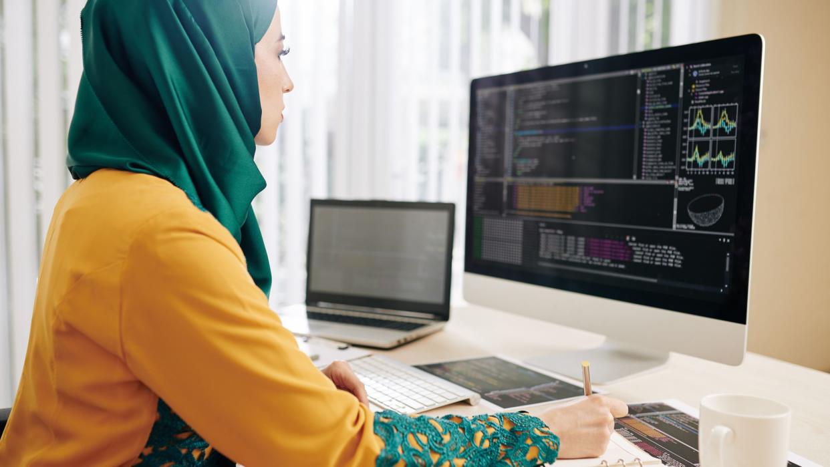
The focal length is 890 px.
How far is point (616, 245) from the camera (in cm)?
134.0
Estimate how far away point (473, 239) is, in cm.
159.0
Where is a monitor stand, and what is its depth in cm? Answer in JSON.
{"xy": [603, 363], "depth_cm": 138.4}
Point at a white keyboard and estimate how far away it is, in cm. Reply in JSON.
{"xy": [407, 387], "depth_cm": 125.6}
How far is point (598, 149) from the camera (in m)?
1.369
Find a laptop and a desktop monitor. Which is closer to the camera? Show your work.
Laptop: pixel (376, 272), depth ≈ 168.3 cm
Desktop monitor: pixel (621, 202), depth ≈ 133.6 cm
Compare the depths: 133.6 < 168.3
Answer: desktop monitor
